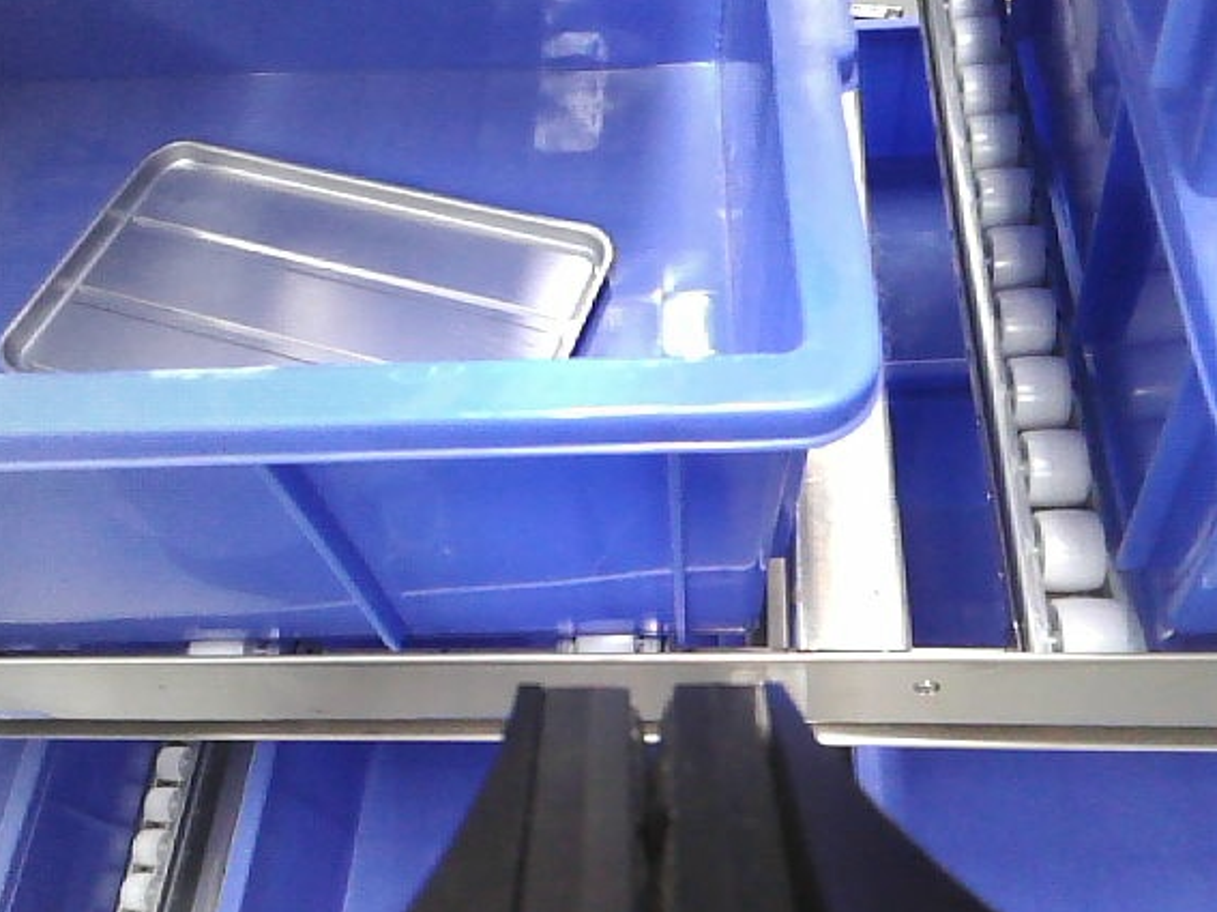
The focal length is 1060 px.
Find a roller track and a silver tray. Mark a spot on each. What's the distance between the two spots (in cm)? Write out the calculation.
Roller track: at (1027, 376), depth ≈ 45.0 cm
Silver tray: at (310, 280), depth ≈ 49.3 cm
Gap across the image ≈ 31.9 cm
Depth gap = 49.3 - 45.0 = 4.3 cm
Total distance = √(gap across the image² + depth gap²) = √(31.9² + 4.3²) = 32.2 cm
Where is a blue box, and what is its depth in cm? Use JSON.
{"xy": [490, 400], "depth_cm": 24.0}
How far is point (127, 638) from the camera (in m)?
0.394
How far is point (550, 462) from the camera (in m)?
0.271
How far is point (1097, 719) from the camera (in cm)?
38.9
